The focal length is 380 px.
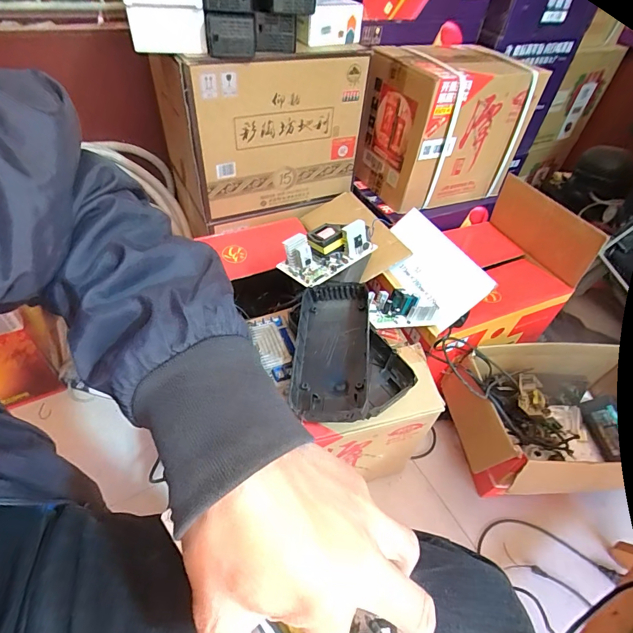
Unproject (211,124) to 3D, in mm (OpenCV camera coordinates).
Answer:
(-196, -357, 711)

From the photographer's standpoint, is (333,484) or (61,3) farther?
(61,3)

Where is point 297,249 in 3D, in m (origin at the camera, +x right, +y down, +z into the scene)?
(-0.034, -0.119, 0.681)

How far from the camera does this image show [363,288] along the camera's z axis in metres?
0.60

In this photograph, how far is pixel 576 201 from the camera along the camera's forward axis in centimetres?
123.5

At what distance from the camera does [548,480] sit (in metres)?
0.67

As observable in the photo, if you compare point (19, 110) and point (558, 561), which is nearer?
point (19, 110)

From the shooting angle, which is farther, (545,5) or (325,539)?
(545,5)

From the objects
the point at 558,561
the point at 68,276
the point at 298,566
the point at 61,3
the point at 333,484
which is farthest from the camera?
the point at 61,3

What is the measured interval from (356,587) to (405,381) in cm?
43.1

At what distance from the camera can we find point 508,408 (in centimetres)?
83.6

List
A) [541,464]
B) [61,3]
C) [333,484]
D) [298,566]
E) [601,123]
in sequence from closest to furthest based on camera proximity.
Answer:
1. [298,566]
2. [333,484]
3. [541,464]
4. [61,3]
5. [601,123]

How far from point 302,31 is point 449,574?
0.86 metres

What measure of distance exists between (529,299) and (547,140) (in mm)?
826

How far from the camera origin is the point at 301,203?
93.9 centimetres

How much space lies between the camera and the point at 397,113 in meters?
0.81

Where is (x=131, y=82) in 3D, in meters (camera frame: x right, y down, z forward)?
(-0.427, -0.541, 0.887)

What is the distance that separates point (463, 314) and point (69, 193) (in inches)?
25.13

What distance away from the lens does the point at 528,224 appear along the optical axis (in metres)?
0.88

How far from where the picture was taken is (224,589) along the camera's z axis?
17.3 centimetres

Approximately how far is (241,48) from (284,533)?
74.3 centimetres

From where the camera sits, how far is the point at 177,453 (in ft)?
0.59

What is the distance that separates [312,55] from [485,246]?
57.5 centimetres
